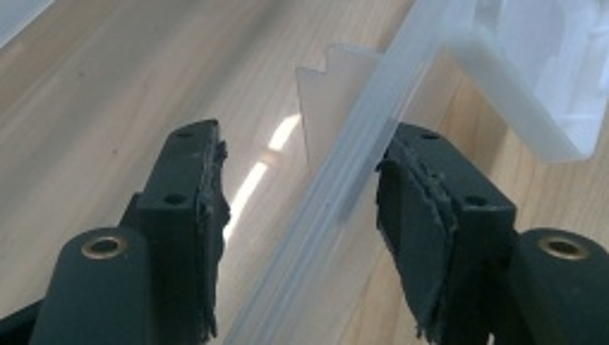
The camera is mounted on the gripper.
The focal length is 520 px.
pixel (x=252, y=154) or pixel (x=459, y=329) nearer camera: pixel (x=459, y=329)
estimated 3D distance, pixel (x=5, y=271) to pixel (x=459, y=329) (metres): 0.172
camera depth of pixel (x=5, y=271) (metres): 0.187
estimated depth of pixel (x=51, y=166) (metres): 0.213
Euclidean distance pixel (x=389, y=231) to pixel (x=245, y=279) (metres): 0.091
nearer to lens (pixel (x=245, y=279) / pixel (x=389, y=231)): pixel (x=389, y=231)
